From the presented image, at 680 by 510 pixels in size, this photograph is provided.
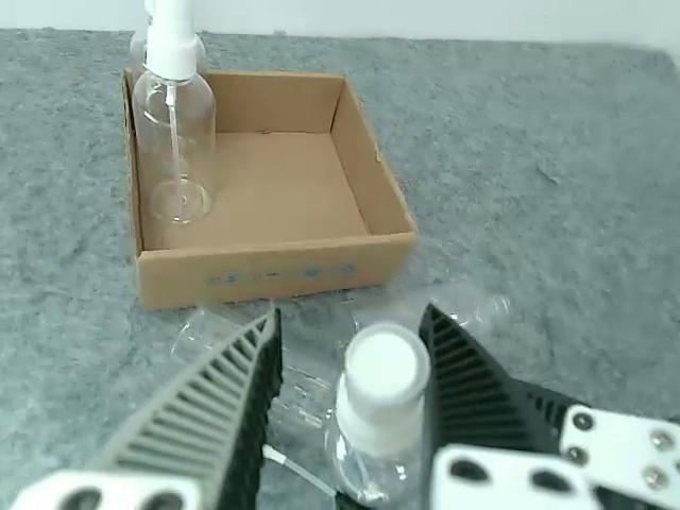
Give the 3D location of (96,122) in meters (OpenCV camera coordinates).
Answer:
(-0.212, -0.119, 0.421)

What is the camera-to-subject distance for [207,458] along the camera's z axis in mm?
83

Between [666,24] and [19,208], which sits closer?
[19,208]

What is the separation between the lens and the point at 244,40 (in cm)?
53.1

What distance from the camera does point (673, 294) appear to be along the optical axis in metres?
0.43

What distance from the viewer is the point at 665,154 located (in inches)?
21.46

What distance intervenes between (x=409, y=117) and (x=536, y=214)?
0.536ft

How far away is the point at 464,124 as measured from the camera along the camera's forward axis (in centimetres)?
51.5

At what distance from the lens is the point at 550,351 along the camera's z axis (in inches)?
15.09

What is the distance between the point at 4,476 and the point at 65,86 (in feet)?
1.09

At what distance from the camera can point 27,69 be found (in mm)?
439

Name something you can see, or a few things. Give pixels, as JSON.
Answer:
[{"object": "box", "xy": [266, 203]}]

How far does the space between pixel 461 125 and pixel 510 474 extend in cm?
48.8

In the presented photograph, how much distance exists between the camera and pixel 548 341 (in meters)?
0.39

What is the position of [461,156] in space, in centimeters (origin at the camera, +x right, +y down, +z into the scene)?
(12.5, -10.4, 48.8)

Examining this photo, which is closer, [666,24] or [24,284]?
[24,284]

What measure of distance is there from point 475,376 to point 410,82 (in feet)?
1.64

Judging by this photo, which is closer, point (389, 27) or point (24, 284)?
point (24, 284)
